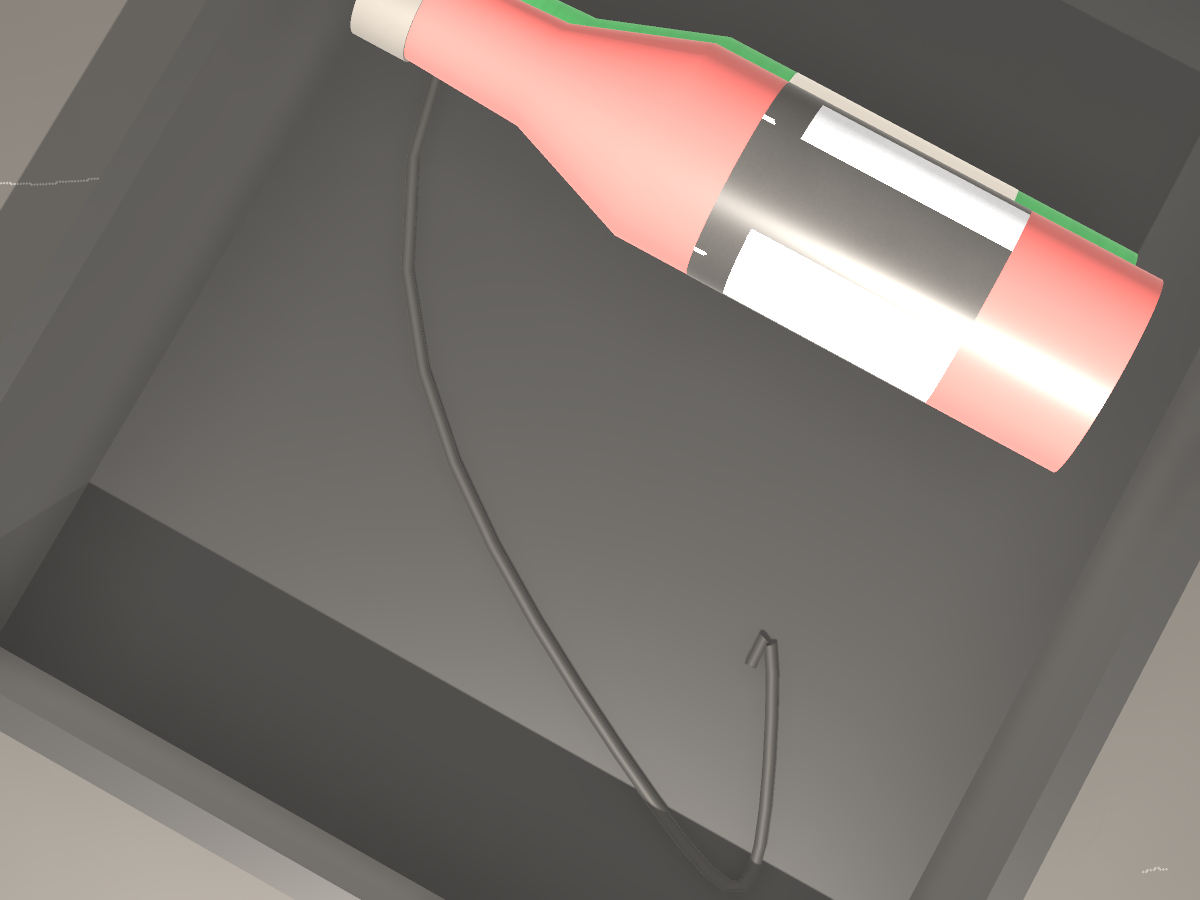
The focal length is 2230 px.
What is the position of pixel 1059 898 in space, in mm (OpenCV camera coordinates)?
(140, 137, 682)

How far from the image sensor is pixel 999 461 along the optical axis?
69.7 cm

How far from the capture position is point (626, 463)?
0.697 meters

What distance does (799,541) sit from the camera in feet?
2.276

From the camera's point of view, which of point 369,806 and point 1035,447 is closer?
point 1035,447

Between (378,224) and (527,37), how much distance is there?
0.381ft

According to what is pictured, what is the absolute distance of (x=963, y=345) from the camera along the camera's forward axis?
1.931ft

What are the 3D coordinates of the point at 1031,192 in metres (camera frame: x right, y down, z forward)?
(0.137, -0.082, 0.709)

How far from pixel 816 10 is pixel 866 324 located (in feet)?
0.534

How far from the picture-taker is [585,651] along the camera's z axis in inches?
27.14

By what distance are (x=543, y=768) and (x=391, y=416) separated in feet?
0.391

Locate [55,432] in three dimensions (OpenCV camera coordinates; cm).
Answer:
(-15.6, -0.5, 63.9)

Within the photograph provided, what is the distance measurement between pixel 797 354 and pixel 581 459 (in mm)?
76

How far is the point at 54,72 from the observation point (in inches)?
28.28

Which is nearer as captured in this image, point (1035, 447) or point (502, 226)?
point (1035, 447)

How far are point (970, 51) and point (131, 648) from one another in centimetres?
32.5

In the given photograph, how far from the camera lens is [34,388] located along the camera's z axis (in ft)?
1.974

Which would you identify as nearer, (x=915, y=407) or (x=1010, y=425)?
(x=1010, y=425)

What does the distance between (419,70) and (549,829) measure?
24.3 cm

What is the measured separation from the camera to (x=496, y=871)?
0.680 meters

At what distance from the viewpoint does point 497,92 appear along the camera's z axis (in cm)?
61.7
